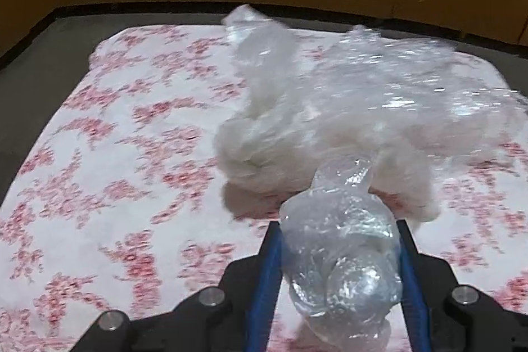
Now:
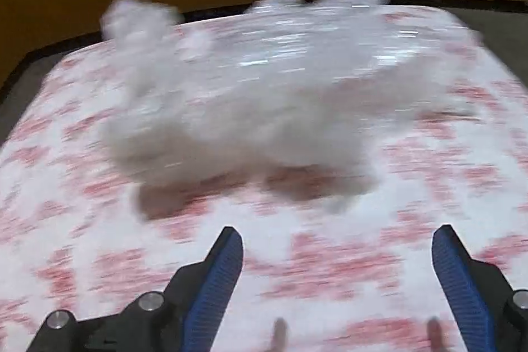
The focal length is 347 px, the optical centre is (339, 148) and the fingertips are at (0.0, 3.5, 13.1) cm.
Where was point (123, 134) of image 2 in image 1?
[247, 141]
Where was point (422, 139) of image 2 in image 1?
[473, 182]
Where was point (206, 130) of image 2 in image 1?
[314, 148]
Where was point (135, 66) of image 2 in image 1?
[258, 78]
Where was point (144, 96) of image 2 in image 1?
[266, 108]
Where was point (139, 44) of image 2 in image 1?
[265, 58]
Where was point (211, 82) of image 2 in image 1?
[319, 105]
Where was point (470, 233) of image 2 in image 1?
[504, 265]
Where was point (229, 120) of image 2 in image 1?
[333, 143]
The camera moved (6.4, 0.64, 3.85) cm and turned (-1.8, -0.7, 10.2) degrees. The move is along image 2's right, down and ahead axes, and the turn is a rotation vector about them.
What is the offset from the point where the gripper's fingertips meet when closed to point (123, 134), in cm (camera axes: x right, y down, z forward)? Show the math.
In image 1: (247, 141)
Lens distortion: too large to triangulate
Estimated depth ≈ 16.6 cm
Right of the camera ≈ -12.0 cm
Down from the camera ≈ -0.8 cm
From the fingertips = (right, down, depth) - fingertips = (-12.0, -0.8, 16.6) - (0.0, 3.5, 13.1) = (-12.0, -4.3, 3.5) cm
If I closed now, would that point be between the fingertips? no
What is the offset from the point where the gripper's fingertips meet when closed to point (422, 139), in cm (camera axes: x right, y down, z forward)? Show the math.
In image 1: (473, 182)
Lens distortion: too large to triangulate
Estimated depth ≈ 25.4 cm
Right of the camera = (x - centre x) × depth / focal length = (422 - 339) × 25.4 / 347 = 6.1 cm
Down from the camera = (y - centre y) × depth / focal length = (139 - 148) × 25.4 / 347 = -0.7 cm
From the fingertips = (right, down, depth) - fingertips = (6.1, -0.7, 25.4) - (0.0, 3.5, 13.1) = (6.1, -4.2, 12.3) cm
If I closed now, would that point be between the fingertips? no
